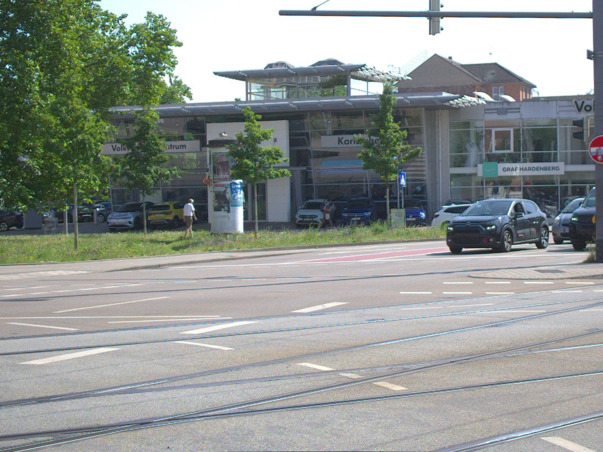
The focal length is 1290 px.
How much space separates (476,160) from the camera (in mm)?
77791

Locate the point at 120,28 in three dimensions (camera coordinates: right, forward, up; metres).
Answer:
(-8.20, 58.37, 8.89)

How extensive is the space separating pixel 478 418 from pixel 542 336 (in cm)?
555

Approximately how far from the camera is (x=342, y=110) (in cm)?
7749

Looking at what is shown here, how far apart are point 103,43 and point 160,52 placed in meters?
3.65

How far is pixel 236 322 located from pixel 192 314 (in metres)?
1.27

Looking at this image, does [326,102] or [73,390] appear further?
[326,102]

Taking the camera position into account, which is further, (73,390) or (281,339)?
(281,339)

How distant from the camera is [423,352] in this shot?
1297 cm

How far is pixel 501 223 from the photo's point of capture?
34912mm

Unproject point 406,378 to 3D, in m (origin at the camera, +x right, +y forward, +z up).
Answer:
(0.90, 11.11, -1.31)

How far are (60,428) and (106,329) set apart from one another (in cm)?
700

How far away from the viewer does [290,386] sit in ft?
35.7

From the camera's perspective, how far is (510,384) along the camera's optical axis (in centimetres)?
1069

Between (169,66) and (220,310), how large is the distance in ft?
129

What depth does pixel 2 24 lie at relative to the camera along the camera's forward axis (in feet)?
172

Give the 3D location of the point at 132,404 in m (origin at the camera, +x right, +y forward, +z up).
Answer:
(-1.30, 9.97, -1.37)

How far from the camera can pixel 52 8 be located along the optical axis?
49247 mm

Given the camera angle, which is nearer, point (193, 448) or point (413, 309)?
point (193, 448)

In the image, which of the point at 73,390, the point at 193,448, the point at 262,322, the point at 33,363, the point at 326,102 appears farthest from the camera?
the point at 326,102

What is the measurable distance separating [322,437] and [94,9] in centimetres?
4447

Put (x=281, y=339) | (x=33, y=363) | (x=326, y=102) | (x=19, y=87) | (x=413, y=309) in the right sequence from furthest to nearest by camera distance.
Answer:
(x=326, y=102) > (x=19, y=87) > (x=413, y=309) > (x=281, y=339) > (x=33, y=363)

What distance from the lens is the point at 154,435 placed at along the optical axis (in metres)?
8.60
